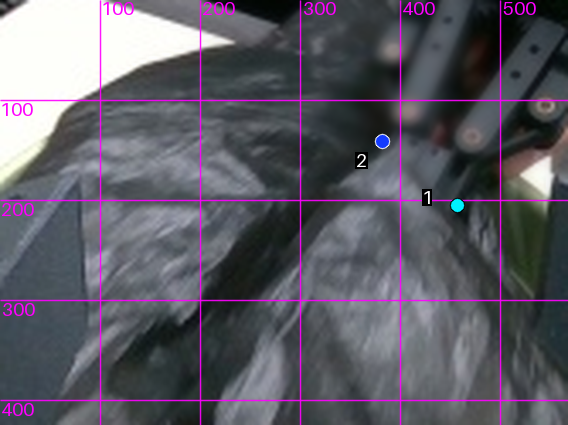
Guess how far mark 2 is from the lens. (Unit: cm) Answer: Maybe 23.7 cm.
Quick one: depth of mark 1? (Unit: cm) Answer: Maybe 22.0 cm.
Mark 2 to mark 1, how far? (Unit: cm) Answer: Around 3.3 cm, point to point.
